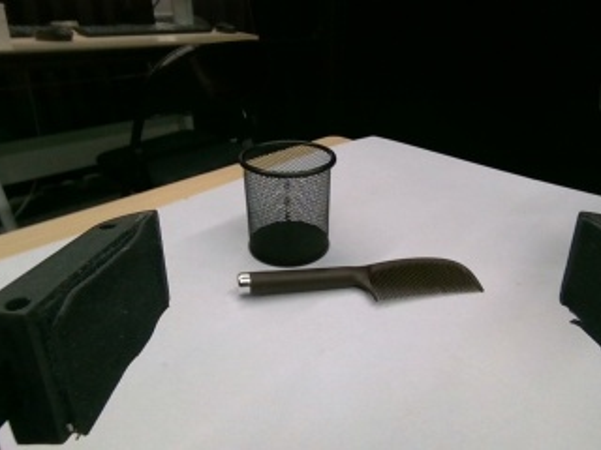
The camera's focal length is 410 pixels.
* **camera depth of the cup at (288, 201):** 36 centimetres
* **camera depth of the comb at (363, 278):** 36 centimetres
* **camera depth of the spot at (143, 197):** 58 centimetres
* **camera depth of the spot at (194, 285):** 37 centimetres
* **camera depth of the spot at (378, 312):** 34 centimetres
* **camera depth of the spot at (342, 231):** 45 centimetres
